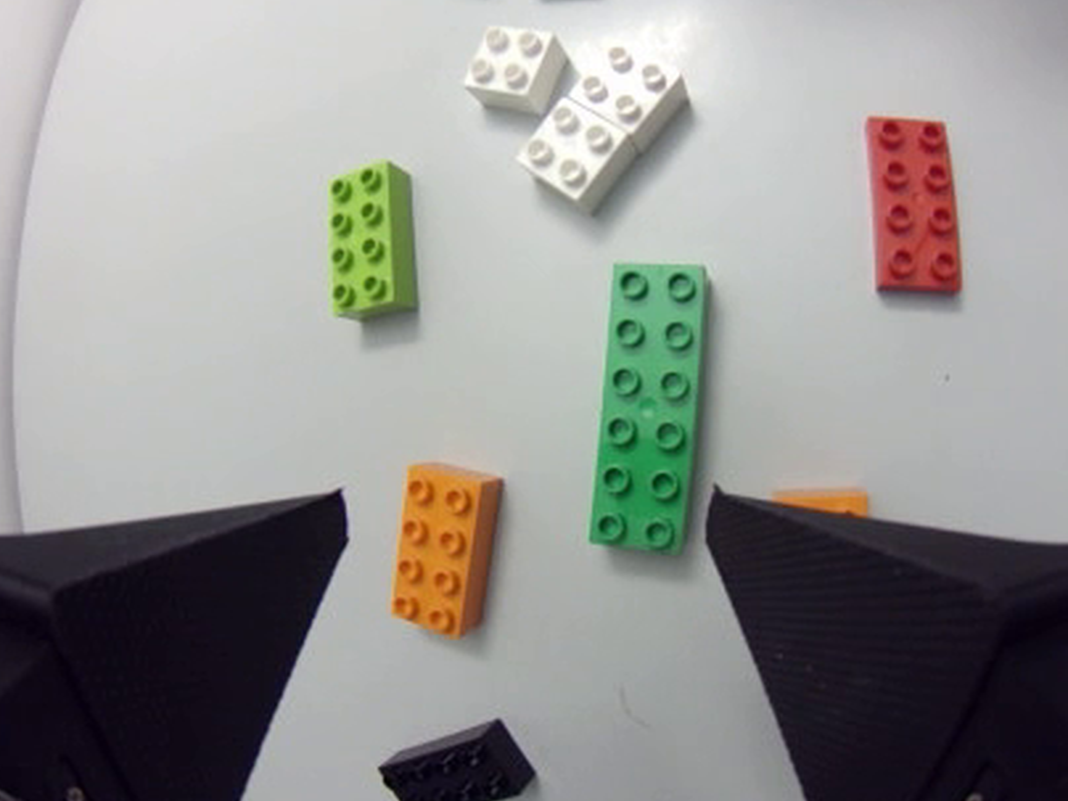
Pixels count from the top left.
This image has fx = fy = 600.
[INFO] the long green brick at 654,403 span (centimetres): 9.5
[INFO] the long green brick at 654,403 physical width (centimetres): 3.2
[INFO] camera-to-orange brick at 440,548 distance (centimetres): 21.1
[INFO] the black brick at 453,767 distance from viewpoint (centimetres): 20.2
